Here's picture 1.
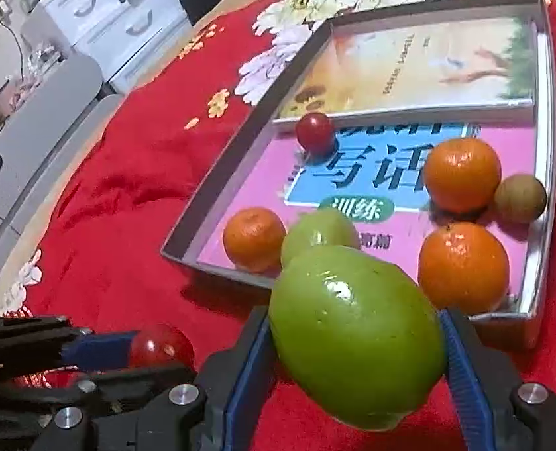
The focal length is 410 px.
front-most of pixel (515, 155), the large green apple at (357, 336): the large green apple at (357, 336)
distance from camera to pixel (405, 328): 0.090 metres
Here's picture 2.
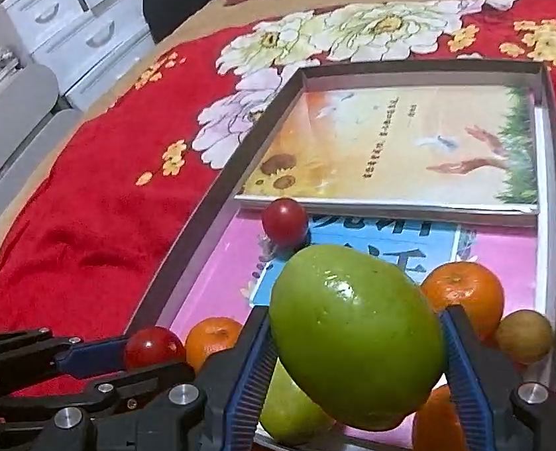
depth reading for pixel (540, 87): 0.253 metres
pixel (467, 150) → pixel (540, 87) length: 0.093 metres
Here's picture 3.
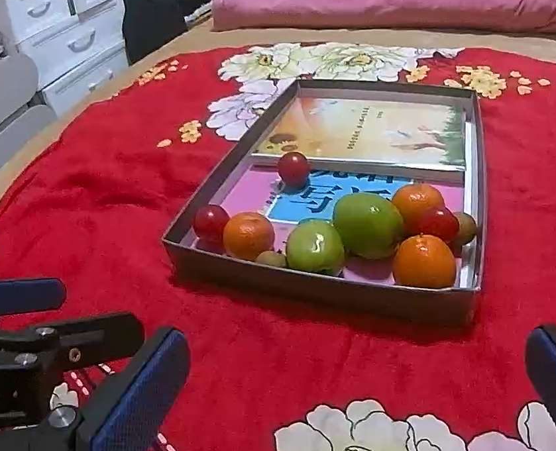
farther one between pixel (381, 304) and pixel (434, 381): pixel (381, 304)
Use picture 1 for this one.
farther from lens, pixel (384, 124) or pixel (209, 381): pixel (384, 124)
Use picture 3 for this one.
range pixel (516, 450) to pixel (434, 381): 0.065 metres
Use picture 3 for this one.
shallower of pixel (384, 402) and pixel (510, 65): pixel (384, 402)
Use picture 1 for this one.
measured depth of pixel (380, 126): 0.280 metres
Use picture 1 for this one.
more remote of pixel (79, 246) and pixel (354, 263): pixel (79, 246)
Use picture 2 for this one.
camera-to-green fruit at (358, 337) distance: 0.090 metres
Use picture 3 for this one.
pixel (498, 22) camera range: 0.637 metres
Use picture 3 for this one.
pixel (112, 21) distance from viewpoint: 1.454 metres
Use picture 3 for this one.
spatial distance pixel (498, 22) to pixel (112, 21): 1.469 metres
